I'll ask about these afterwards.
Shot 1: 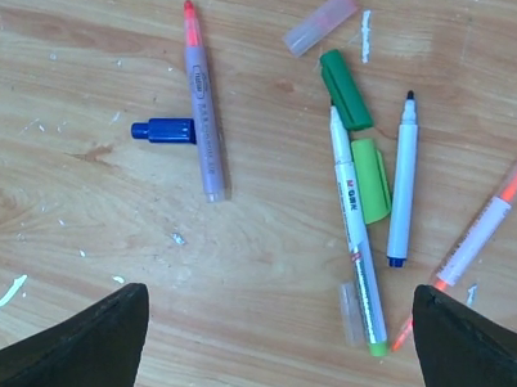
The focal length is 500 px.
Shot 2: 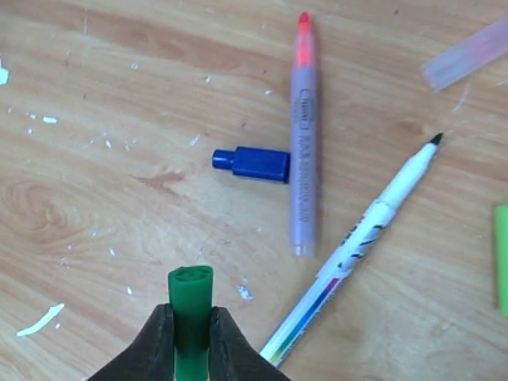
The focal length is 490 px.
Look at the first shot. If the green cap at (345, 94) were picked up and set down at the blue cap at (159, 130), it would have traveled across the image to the left.
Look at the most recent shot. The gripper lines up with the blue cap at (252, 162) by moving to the right.
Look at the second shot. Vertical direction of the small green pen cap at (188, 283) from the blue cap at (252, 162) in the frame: down
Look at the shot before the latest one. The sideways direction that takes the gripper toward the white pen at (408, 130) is right.
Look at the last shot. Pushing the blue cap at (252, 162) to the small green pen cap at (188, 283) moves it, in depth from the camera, closer
